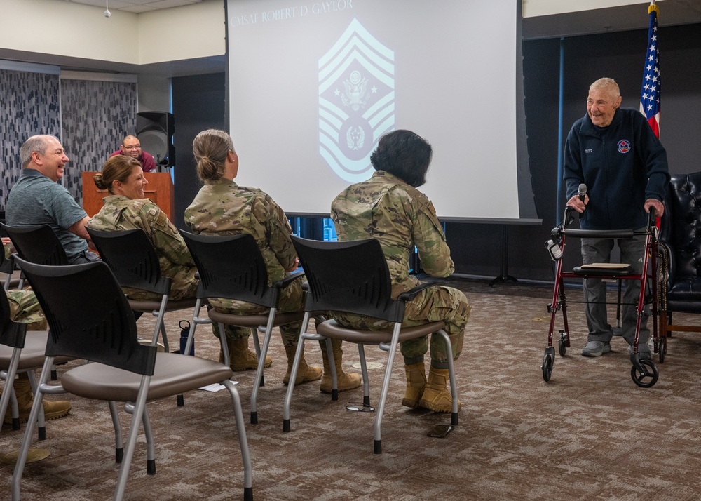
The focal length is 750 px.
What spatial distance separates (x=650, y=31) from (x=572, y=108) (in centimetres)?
193

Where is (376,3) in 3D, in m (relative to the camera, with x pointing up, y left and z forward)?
(2.34, -0.25, 7.14)

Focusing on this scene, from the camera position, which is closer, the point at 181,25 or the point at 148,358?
the point at 148,358

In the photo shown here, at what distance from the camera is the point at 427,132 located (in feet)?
23.0

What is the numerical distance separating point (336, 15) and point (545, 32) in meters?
2.03

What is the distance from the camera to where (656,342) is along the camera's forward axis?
4297 millimetres

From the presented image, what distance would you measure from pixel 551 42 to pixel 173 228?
5.21 meters

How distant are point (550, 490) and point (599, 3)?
16.0 feet

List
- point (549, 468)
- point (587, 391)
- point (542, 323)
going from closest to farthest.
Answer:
point (549, 468) → point (587, 391) → point (542, 323)

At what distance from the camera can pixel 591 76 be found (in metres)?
7.38

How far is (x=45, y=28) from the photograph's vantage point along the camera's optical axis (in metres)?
8.62

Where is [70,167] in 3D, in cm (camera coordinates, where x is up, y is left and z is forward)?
(110, 372, 1001)

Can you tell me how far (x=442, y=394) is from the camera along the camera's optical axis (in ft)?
10.9

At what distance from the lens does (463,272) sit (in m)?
8.36

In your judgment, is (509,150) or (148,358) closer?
(148,358)

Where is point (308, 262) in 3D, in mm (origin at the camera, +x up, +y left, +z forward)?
(-46, 169, 3012)

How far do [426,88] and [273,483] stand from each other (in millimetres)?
5049

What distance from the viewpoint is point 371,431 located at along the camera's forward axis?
3070mm

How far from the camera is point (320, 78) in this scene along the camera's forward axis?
25.1 feet

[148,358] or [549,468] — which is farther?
[549,468]

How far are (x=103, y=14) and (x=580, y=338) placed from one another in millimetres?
7043

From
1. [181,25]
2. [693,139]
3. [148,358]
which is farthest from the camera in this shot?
[181,25]

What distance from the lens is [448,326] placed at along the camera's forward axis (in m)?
3.20
